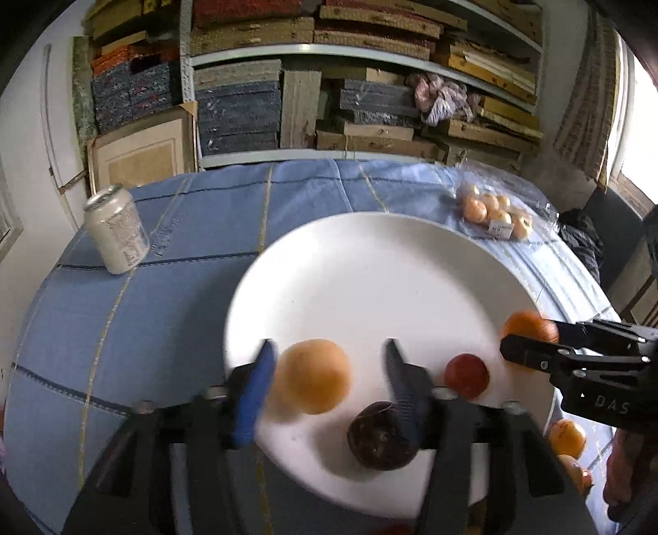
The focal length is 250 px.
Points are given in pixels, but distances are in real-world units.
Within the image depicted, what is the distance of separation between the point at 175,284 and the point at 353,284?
0.17 m

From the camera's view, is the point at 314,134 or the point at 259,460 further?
the point at 314,134

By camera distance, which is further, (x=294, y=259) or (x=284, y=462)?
(x=294, y=259)

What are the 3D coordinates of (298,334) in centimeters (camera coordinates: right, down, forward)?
(-2.4, 3.9, 18.1)

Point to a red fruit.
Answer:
(467, 375)

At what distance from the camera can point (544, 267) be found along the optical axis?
274 mm

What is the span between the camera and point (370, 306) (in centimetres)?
20.6

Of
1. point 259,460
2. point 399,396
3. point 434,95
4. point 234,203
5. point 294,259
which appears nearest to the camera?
point 399,396

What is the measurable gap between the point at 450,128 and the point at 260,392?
1.25 meters

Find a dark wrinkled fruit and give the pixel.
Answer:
(381, 436)

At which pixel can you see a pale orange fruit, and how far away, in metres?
(313, 381), 0.126 metres

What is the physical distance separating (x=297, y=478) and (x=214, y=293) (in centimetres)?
16.9

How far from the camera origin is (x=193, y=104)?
770 mm

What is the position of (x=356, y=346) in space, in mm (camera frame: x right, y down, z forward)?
(19, 48, 180)

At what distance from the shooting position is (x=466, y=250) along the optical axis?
0.23 m

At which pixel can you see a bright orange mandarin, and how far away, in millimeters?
[528,325], 136 millimeters

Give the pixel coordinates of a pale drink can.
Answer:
(117, 231)

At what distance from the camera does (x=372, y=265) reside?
0.23 meters

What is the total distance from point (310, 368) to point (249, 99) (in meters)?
1.17

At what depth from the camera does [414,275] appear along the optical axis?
0.765 ft

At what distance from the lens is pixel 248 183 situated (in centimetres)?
36.0

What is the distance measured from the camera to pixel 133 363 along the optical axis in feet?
0.50

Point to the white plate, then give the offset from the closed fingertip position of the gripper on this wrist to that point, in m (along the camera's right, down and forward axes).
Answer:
(370, 268), offset (0.037, -0.046, 0.103)
